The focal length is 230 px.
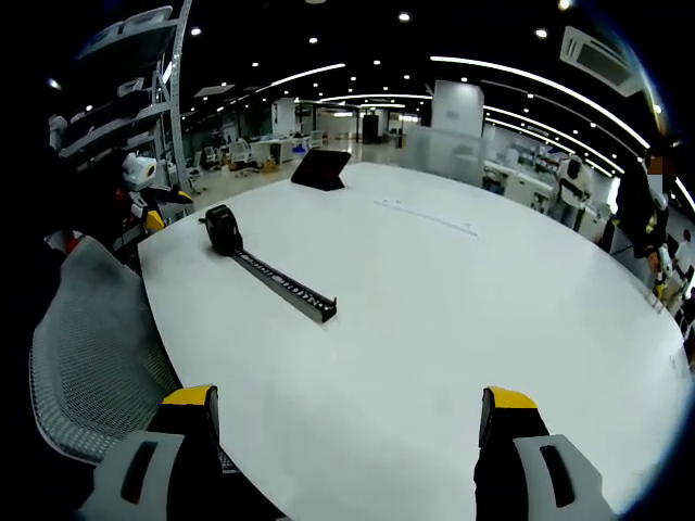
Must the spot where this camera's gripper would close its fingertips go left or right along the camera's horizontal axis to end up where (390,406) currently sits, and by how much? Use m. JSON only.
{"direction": "right", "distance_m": 0.032}

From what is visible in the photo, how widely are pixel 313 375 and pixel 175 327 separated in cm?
21.1

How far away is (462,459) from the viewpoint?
13.3 centimetres

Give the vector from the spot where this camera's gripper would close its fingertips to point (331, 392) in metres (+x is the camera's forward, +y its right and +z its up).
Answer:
(0.070, -0.021, -0.047)

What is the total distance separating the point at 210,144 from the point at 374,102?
4.486 m

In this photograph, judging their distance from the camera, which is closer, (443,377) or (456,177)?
(443,377)

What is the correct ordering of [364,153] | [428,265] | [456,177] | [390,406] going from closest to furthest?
1. [390,406]
2. [428,265]
3. [456,177]
4. [364,153]

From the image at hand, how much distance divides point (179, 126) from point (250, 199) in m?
0.783

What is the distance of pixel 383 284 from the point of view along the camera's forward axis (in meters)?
0.318

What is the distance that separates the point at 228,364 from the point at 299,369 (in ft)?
0.265

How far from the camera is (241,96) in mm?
4201

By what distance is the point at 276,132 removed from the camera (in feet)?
16.526

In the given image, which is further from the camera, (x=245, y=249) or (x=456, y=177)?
(x=456, y=177)

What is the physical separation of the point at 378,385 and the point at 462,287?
0.649 ft

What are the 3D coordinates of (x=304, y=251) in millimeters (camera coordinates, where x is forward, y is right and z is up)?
(384, -77, 42)

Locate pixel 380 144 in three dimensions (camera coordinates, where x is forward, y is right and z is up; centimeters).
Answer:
(488.1, 73.3, 317.3)

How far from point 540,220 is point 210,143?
646.2 cm

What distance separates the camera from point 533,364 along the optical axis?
199 mm

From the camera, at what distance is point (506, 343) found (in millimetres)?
229

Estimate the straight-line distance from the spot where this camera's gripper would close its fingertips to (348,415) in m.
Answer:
0.080

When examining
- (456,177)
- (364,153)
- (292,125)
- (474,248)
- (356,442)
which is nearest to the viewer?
(356,442)

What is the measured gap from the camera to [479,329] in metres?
0.249

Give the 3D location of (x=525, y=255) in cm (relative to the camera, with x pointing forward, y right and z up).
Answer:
(38.9, 37.5, 4.4)

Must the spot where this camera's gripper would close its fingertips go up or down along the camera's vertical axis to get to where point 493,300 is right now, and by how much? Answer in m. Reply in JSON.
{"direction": "up", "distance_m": 0.027}

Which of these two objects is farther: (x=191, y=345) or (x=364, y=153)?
(x=364, y=153)

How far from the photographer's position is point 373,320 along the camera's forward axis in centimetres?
26.6

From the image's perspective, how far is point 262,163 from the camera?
13.486 ft
